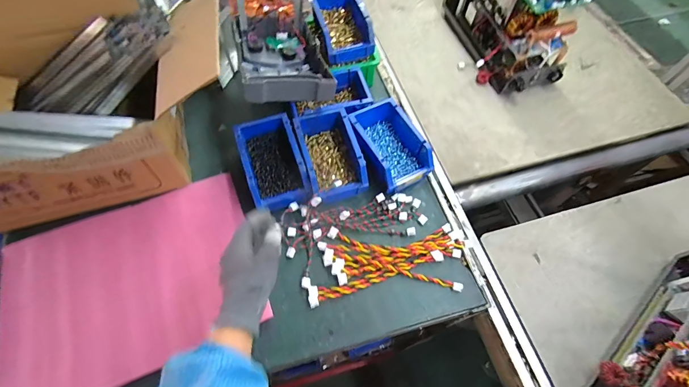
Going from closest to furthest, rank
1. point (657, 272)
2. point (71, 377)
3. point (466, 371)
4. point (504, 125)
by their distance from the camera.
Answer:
point (71, 377)
point (657, 272)
point (504, 125)
point (466, 371)

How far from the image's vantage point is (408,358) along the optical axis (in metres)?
1.16

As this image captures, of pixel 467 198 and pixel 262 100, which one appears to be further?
pixel 467 198

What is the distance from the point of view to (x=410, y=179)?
1.993 ft

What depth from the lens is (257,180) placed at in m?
0.59

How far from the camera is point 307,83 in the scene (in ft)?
1.78

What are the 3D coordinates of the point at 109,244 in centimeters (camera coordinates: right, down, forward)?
(-40.0, 8.6, 56.3)

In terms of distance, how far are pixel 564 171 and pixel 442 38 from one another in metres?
0.44

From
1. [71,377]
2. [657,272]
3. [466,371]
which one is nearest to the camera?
[71,377]

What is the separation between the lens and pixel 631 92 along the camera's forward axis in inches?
29.69

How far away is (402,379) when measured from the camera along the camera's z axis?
1136 mm

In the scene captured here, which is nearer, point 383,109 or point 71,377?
point 71,377

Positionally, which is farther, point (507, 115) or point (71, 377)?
point (507, 115)

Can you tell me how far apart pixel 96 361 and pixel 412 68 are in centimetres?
82.0

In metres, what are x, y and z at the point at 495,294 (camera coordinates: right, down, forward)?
(0.253, 0.169, 0.556)

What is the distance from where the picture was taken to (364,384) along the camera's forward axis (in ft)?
3.67

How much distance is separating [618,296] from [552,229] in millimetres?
140

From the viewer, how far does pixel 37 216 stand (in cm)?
55.2

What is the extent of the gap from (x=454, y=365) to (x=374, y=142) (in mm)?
901

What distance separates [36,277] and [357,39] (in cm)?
72.8

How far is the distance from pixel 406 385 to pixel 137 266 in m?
0.96

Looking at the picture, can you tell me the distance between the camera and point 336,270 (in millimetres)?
538

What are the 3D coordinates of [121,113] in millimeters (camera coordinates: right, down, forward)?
(-432, -154, 640)
